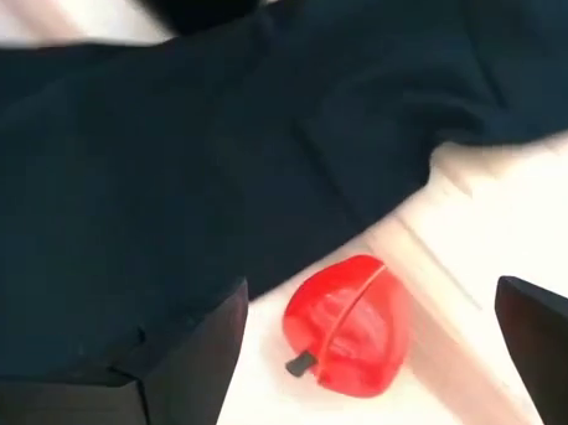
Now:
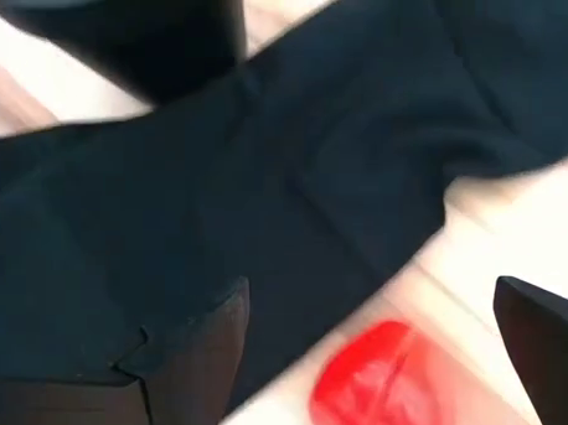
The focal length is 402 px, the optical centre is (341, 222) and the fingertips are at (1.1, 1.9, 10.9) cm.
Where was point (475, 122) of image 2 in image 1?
[469, 93]
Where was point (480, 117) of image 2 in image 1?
[475, 89]
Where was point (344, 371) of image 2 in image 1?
[318, 292]
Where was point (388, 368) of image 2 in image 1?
[356, 294]
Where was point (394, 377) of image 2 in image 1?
[358, 300]
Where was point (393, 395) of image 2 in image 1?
[356, 315]
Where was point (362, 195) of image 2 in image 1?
[357, 147]
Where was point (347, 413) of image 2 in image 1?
[315, 325]
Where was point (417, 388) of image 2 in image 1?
[377, 313]
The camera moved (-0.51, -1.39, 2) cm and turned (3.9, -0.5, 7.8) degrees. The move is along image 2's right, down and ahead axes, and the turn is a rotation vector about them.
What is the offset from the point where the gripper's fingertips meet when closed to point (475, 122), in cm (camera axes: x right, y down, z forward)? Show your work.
In image 1: (469, 93)
Lens distortion: small
Without the rotation = (469, 93) rotated by (-3.9, 0.5, -7.8) degrees = (454, 106)
Shift in x = 454 - 475 = -21 px
Pixels from centre = 454 - 341 = 113 px
Depth = (focal length × move right - pixels from centre × move ahead) / shift = (402 × (-0.51) - 113 × 2) / (-21) = (-205.02 - 226) / (-21) = -431.02 / (-21) = 20.5 cm
Right of the camera = (x - centre x) × depth / focal length = (475 - 341) × 20.5 / 402 = 6.8 cm
Down from the camera = (y - centre y) × depth / focal length = (122 - 222) × 20.5 / 402 = -5.1 cm
From the fingertips = (right, down, depth) - fingertips = (6.8, -5.1, 20.5) - (1.1, 1.9, 10.9) = (5.7, -7.0, 9.6) cm
Between the fingers? no
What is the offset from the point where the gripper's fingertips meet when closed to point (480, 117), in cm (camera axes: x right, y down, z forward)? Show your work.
In image 1: (475, 89)
Lens distortion: small
Without the rotation = (475, 89) rotated by (-3.9, 0.5, -7.8) degrees = (459, 102)
Shift in x = 459 - 480 = -21 px
Pixels from centre = 459 - 341 = 118 px
Depth = (focal length × move right - pixels from centre × move ahead) / shift = (402 × (-0.51) - 118 × 2) / (-21) = (-205.02 - 236) / (-21) = -441.02 / (-21) = 21.0 cm
Right of the camera = (x - centre x) × depth / focal length = (480 - 341) × 21.0 / 402 = 7.3 cm
Down from the camera = (y - centre y) × depth / focal length = (117 - 222) × 21.0 / 402 = -5.5 cm
From the fingertips = (right, down, depth) - fingertips = (7.3, -5.5, 21.0) - (1.1, 1.9, 10.9) = (6.2, -7.4, 10.1) cm
Between the fingers? no
